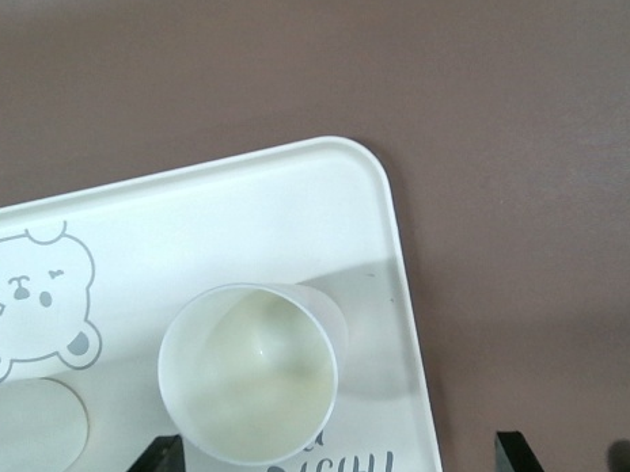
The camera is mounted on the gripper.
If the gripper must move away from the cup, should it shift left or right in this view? right
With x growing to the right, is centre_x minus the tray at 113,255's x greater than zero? yes
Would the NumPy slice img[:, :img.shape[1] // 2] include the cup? yes
